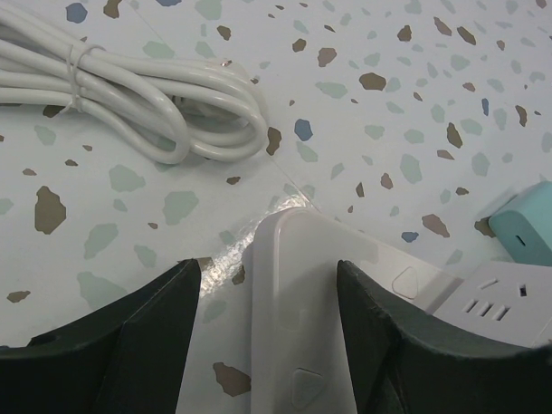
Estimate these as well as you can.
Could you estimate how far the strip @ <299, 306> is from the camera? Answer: about 14.1 centimetres
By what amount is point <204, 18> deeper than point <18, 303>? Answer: about 7.6 centimetres
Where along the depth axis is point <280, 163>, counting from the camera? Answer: about 21.4 centimetres
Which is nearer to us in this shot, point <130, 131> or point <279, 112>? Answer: point <130, 131>
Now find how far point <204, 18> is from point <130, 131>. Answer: about 10.4 centimetres
